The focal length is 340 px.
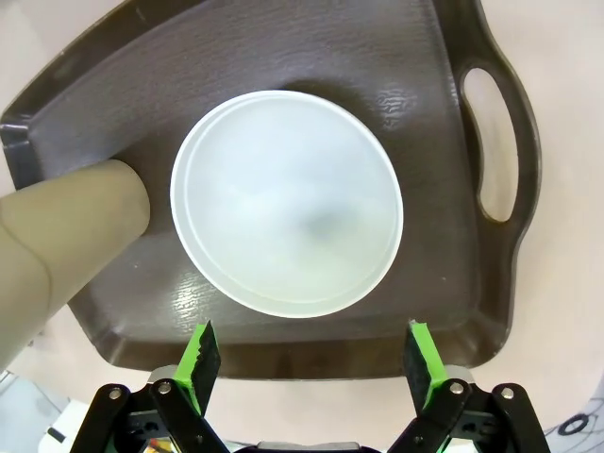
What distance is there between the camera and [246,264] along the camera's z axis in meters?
0.201

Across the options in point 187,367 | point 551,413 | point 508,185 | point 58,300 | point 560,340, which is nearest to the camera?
point 187,367

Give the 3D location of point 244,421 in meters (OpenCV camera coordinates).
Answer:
(-0.066, 0.212, 0.342)

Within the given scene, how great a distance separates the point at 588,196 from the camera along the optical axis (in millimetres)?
165

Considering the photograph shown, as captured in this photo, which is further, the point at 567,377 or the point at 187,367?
the point at 567,377

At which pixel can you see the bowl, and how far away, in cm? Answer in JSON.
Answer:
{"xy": [285, 202], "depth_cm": 20.3}

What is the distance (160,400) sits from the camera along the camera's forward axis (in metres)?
0.089

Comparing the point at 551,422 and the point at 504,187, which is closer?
the point at 504,187

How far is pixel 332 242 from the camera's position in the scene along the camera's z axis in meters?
0.203

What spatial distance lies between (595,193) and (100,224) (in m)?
0.316

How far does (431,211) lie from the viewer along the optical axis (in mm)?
193

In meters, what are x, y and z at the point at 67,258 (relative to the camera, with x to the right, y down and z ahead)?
(-0.131, 0.014, 0.158)

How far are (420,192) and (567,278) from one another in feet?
0.435

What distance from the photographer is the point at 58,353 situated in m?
0.412

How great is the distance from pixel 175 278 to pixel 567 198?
0.953 feet

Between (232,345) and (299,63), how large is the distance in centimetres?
22.6

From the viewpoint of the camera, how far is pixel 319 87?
0.579 feet

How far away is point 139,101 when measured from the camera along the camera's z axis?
0.202 metres
